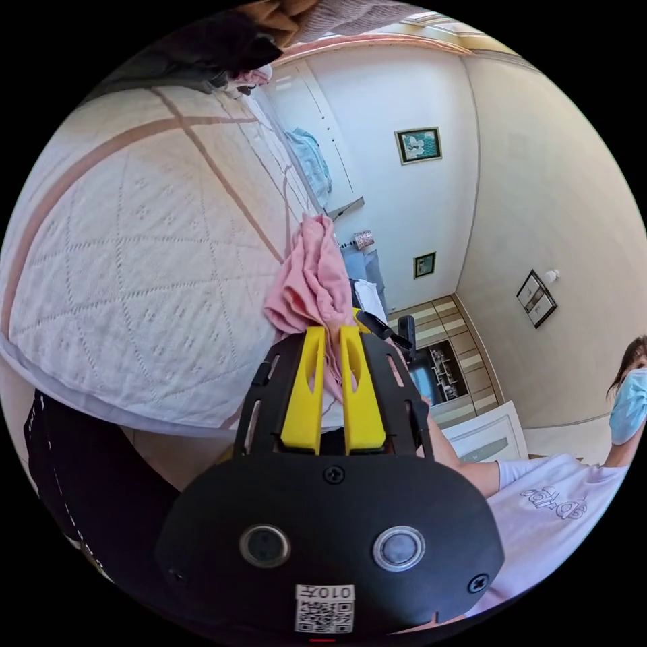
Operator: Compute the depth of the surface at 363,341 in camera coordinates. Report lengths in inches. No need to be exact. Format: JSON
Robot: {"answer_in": 4}
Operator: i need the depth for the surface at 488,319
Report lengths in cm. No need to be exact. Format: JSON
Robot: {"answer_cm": 297}
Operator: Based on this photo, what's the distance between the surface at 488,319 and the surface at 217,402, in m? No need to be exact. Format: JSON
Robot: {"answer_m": 4.42}
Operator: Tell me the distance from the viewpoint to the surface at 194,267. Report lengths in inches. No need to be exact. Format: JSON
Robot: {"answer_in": 5}
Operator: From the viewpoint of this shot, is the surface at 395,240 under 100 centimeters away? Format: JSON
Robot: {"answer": false}
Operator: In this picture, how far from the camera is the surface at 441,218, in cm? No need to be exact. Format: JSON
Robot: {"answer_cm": 242}
